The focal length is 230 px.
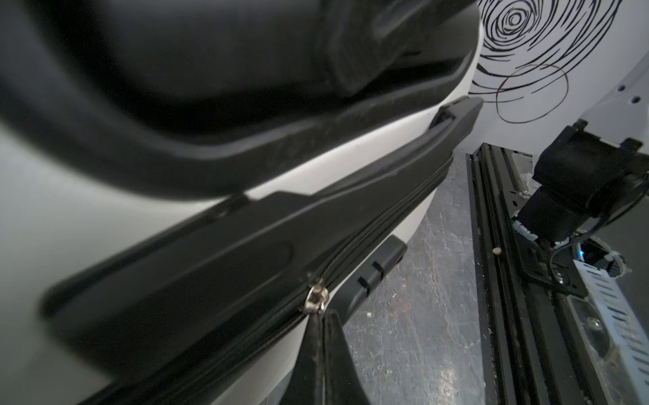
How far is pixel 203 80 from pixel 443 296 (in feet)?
1.06

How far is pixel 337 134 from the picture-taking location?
6.5 centimetres

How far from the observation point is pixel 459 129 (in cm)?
10.8

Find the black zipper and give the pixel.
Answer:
(386, 224)

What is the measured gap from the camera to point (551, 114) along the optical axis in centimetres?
50.7

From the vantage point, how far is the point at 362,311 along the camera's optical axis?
0.836 ft

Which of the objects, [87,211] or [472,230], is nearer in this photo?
[87,211]

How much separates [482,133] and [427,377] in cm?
57.0

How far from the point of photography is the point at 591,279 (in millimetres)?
317

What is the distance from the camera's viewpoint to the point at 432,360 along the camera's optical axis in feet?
0.75

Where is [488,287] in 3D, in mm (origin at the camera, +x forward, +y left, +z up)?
(298, -218, -104)

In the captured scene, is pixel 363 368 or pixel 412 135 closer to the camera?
pixel 412 135

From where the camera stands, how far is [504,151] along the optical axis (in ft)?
1.84

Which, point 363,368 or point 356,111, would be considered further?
point 363,368

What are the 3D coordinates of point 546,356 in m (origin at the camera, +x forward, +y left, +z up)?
(0.243, -0.241, -0.155)

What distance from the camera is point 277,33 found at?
4.5 centimetres

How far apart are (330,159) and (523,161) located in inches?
26.31

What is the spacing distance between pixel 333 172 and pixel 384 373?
0.736 ft
